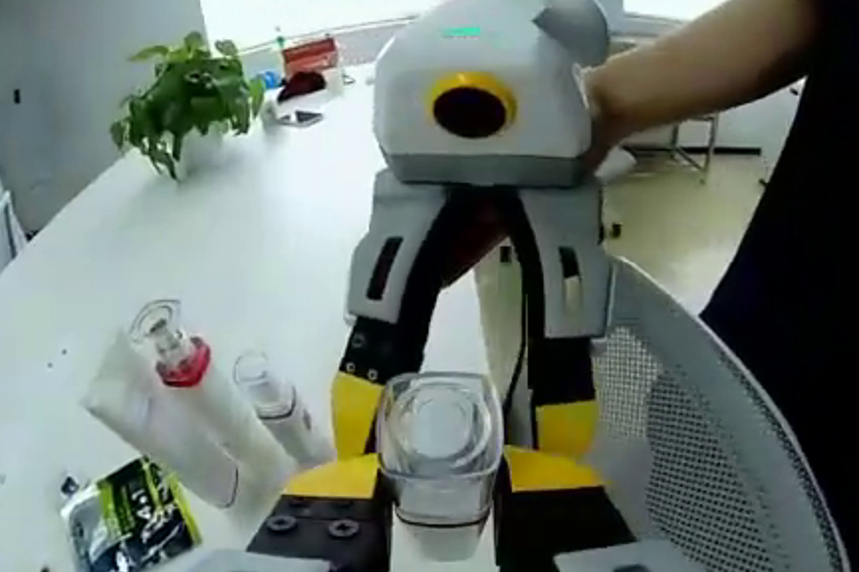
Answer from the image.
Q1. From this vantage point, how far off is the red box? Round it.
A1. 58 inches

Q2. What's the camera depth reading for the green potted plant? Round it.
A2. 31 inches

